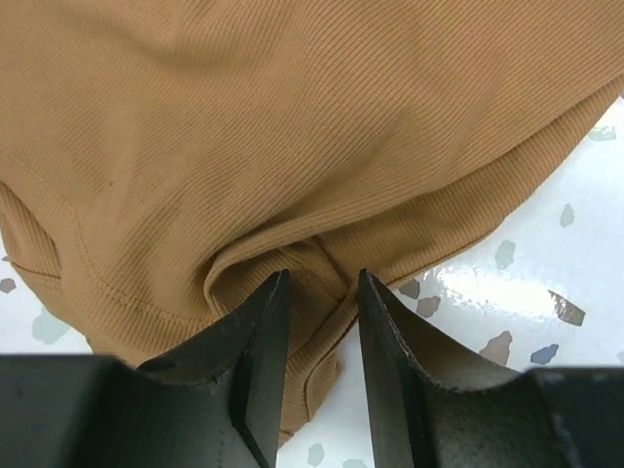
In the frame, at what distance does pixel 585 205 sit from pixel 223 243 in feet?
0.426

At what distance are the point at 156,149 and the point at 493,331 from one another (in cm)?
14.2

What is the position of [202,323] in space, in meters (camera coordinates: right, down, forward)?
(-0.039, 0.032, 0.161)

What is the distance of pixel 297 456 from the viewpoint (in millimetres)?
197

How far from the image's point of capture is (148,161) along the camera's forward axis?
0.485ft

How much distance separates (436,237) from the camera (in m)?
0.149

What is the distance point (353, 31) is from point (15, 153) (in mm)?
132

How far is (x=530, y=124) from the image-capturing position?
5.44 inches

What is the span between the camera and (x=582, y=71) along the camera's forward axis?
5.23 inches

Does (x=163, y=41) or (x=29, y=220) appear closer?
(x=163, y=41)

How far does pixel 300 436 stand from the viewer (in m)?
0.195

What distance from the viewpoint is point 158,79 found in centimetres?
15.4

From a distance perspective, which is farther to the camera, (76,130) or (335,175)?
(76,130)

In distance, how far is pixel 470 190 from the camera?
14.8 cm

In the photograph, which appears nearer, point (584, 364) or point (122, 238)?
point (122, 238)

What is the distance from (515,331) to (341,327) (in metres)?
0.072

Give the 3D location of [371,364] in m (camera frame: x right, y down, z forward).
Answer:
(0.014, 0.031, 0.107)

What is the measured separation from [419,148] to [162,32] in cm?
8.8

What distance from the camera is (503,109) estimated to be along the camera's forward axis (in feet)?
0.461

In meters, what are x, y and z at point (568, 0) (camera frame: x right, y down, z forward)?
(0.079, -0.072, 0.133)

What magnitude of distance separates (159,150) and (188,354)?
8.9 centimetres
